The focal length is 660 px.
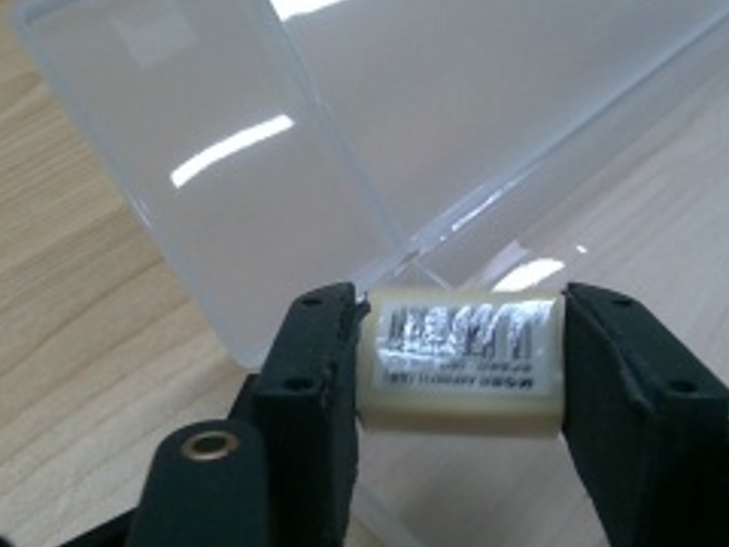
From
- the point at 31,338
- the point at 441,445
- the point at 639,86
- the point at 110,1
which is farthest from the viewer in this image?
the point at 639,86

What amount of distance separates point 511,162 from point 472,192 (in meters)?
0.015

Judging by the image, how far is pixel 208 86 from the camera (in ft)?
0.397

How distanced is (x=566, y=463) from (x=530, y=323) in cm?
5.2

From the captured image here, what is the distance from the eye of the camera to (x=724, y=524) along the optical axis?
0.068 meters

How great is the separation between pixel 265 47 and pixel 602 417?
90 mm

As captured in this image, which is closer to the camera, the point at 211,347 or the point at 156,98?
the point at 156,98

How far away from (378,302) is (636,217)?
103mm

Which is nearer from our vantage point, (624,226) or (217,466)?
(217,466)

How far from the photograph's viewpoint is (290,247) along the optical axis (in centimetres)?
13.0

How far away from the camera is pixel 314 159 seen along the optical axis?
0.433 feet

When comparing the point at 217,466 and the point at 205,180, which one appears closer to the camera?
the point at 217,466

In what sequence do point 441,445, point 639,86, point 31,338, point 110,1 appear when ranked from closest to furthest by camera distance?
point 110,1, point 441,445, point 31,338, point 639,86

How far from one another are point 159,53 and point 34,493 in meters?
0.090

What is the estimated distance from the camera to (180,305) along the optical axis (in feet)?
0.529

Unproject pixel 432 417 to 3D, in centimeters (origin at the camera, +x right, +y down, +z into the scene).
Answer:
(1.0, 2.0, 9.2)

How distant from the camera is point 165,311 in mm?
160

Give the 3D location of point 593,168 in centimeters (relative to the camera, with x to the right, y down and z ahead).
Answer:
(6.4, -2.9, 18.3)

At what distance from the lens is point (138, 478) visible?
0.135 m

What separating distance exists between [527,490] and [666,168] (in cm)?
10.4

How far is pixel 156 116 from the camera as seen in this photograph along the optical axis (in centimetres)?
11.6

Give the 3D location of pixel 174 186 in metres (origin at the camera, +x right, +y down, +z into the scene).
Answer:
(-0.033, -0.015, 0.118)

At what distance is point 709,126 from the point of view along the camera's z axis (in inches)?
7.53
